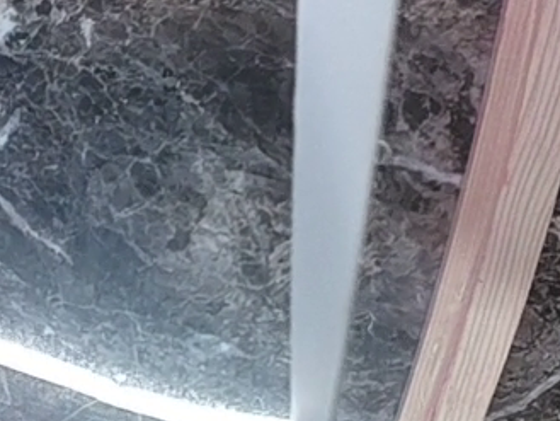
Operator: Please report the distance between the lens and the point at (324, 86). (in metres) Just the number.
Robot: 0.153
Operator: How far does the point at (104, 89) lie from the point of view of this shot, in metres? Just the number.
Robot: 0.163
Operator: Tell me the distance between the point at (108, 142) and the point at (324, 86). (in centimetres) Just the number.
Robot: 6.4
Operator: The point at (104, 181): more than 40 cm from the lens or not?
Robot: no
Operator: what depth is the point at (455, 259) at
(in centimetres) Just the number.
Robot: 15.3
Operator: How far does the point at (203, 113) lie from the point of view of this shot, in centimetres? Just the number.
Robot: 15.9
